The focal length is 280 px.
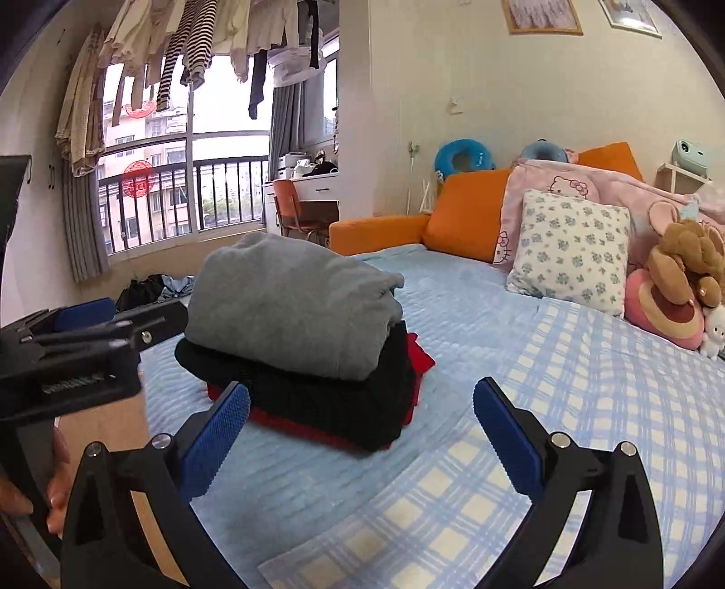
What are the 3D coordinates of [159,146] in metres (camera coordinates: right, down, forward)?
(-1.777, -1.357, 1.658)

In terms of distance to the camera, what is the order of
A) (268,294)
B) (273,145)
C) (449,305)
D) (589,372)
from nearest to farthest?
(268,294) < (589,372) < (449,305) < (273,145)

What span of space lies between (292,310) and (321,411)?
104 millimetres

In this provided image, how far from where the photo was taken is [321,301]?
26.0 centimetres

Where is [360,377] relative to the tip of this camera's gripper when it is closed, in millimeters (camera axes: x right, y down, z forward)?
(-4, 35, 129)

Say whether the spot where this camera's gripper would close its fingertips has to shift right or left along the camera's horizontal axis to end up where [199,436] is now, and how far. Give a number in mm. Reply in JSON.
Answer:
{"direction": "left", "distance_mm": 52}

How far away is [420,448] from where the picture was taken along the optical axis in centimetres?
29.2

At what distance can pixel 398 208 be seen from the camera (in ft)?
4.83

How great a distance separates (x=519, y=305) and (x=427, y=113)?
132.4cm

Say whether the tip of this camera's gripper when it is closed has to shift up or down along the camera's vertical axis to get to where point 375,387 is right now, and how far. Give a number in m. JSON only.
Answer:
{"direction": "down", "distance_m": 0.051}

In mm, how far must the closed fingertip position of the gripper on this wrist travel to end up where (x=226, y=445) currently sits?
71

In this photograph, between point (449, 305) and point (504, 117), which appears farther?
point (504, 117)

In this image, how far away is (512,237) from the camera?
2.898 ft

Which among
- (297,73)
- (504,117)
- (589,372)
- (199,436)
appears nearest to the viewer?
(199,436)

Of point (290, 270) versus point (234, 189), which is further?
point (234, 189)

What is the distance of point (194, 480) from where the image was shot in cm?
5.9

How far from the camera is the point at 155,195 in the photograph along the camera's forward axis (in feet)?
5.98

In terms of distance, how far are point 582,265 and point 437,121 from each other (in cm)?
121.2

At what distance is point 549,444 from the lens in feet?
0.20

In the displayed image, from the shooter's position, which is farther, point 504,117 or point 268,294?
point 504,117

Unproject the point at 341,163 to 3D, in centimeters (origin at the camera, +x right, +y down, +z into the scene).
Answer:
(-12.2, -76.9, 142.2)

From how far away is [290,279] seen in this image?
0.27 metres

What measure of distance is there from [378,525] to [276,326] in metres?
0.22

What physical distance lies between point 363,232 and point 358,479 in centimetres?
89.0

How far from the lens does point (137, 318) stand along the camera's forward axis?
9.7 cm

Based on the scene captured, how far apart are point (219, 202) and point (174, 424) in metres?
2.52

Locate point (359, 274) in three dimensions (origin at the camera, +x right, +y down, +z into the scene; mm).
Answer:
(-4, -30, 312)
